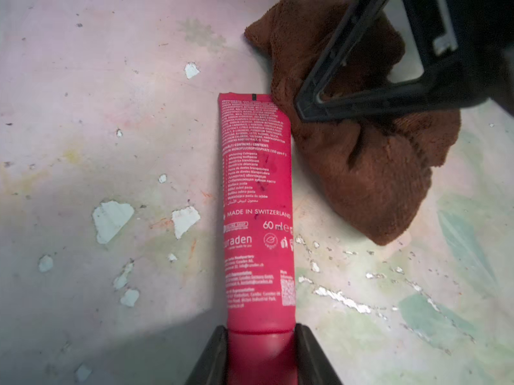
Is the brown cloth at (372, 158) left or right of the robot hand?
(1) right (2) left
1
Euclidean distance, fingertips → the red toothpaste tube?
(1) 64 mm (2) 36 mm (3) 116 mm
2
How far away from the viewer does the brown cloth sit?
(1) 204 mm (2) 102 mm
2
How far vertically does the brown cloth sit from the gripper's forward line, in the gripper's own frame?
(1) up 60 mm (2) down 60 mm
1
